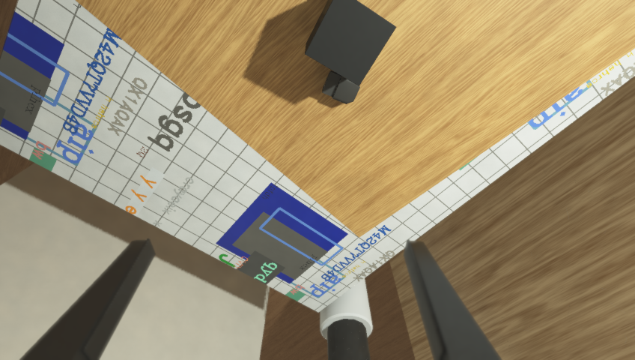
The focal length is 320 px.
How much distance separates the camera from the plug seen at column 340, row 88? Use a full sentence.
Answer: Along the camera's viewing axis, the plug seen at column 340, row 88 is 33.3 cm out.
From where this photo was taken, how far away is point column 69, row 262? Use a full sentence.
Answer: Point column 69, row 262 has a depth from the camera of 53.2 cm.
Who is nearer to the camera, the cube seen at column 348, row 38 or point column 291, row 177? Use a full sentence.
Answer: Measured from the camera, the closer of the cube seen at column 348, row 38 and point column 291, row 177 is the cube seen at column 348, row 38.
